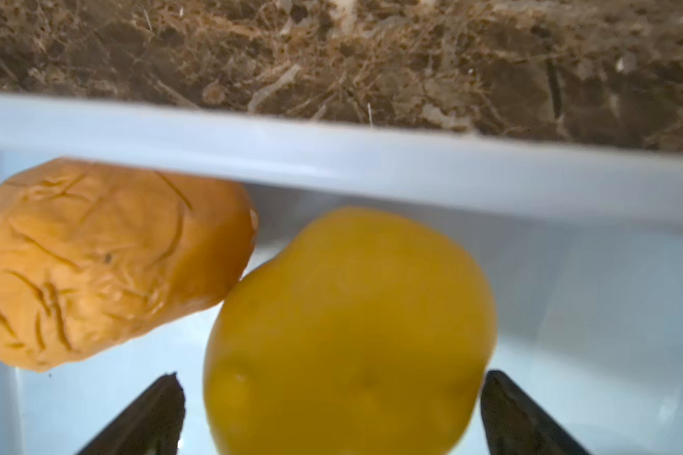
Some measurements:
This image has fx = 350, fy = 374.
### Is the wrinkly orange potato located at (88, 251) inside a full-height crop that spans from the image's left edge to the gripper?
yes

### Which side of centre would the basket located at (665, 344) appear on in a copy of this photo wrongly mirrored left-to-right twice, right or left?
right

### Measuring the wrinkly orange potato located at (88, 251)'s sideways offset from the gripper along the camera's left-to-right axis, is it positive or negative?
negative

